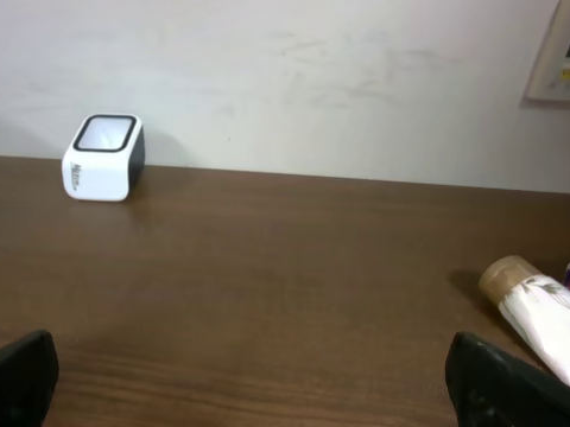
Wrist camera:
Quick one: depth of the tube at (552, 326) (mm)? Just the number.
324
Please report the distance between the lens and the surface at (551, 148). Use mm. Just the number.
617
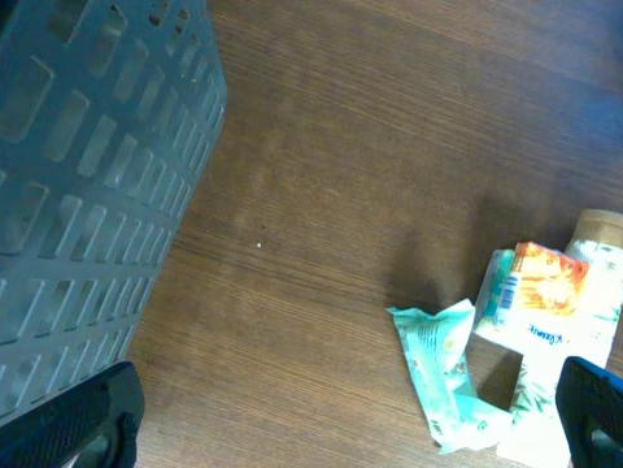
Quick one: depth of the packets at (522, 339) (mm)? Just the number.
301
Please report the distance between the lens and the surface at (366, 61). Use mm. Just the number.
392
